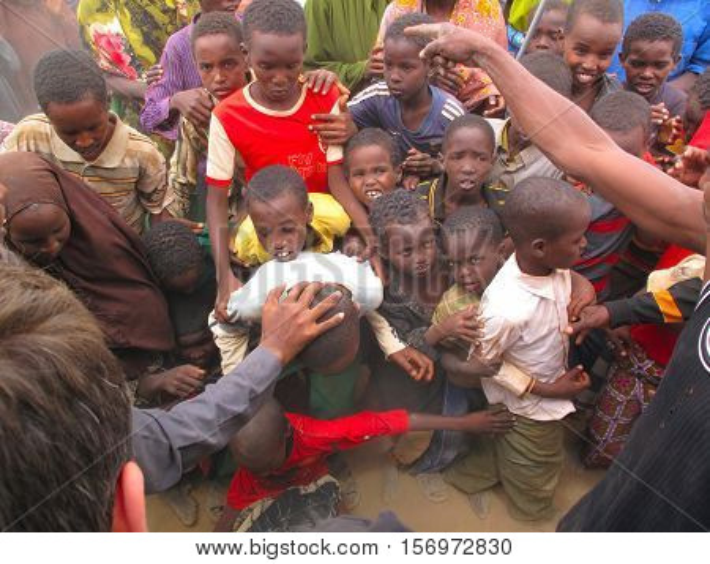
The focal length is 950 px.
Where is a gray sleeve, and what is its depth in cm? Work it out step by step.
Pixel: (199, 421)
Endpoints: (141, 468), (278, 360)
Size in pixels = sqrt((278 - 141)^2 + (468 - 360)^2) = 174 px
Physical size ≈ 32.4 cm
Depth = focal length * physical size / size in pixels = 950 * 32.4 / 174 = 176.9 cm
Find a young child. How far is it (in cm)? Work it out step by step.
Pixel: (530, 349)
Endpoints: (511, 514), (549, 179)
Size in pixels = sqrt((549 - 511)^2 + (514 - 179)^2) = 337 px
Physical size ≈ 75.0 cm
Depth = focal length * physical size / size in pixels = 950 * 75.0 / 337 = 211.4 cm
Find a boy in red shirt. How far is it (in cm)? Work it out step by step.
Pixel: (311, 444)
Endpoints: (232, 479), (504, 409)
Size in pixels = sqrt((504 - 232)^2 + (479 - 409)^2) = 281 px
Physical size ≈ 57.9 cm
Depth = focal length * physical size / size in pixels = 950 * 57.9 / 281 = 195.7 cm
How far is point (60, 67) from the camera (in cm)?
236.3
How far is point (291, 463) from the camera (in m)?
1.98
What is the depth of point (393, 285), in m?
2.25
